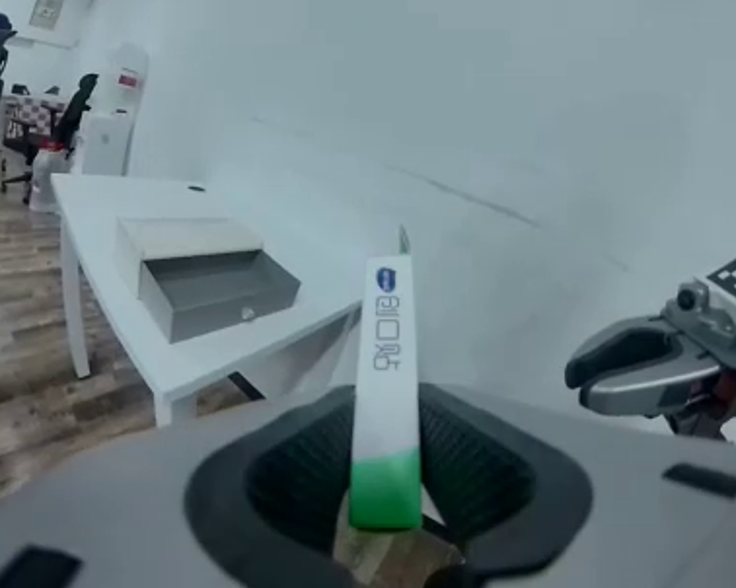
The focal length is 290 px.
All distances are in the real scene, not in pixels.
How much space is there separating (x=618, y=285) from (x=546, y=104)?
1.461 ft

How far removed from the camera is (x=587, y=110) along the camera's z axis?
1.545 feet

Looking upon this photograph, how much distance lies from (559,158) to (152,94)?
2035 mm

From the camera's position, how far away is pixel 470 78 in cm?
56.8

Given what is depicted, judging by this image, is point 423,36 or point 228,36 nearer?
point 423,36

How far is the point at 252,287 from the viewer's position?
1.761 feet

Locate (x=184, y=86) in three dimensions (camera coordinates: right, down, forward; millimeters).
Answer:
(-930, -982, 1092)

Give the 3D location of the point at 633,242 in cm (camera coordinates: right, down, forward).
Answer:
(58.2, -9.3, 49.8)

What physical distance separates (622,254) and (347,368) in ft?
2.564

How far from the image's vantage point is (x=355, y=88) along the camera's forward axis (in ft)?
2.327

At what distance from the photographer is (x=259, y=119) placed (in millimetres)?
896

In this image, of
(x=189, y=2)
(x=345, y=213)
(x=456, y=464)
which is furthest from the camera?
(x=189, y=2)

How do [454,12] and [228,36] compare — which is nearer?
[454,12]

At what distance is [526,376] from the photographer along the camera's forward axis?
0.680 metres

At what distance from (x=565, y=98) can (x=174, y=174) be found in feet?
5.228

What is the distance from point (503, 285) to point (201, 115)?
1.362 meters

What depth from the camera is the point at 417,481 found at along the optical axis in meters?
0.087

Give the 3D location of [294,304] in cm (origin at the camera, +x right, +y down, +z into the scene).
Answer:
(-13.9, 2.2, 55.7)

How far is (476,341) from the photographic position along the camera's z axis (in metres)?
0.721

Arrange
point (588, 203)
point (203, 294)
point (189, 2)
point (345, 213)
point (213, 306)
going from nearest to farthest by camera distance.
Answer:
point (213, 306) → point (203, 294) → point (588, 203) → point (345, 213) → point (189, 2)

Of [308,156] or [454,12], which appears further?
[308,156]

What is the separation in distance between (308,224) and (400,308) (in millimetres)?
827

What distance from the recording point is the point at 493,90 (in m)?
0.552
